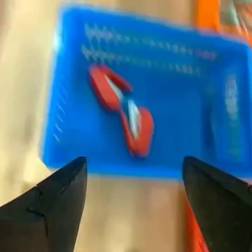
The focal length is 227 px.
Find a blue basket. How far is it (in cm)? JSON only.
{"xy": [224, 91], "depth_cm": 19.7}
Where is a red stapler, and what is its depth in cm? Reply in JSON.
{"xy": [123, 111], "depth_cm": 19.9}
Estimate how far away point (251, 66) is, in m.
0.180
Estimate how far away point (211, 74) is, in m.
0.213
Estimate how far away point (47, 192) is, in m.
0.070
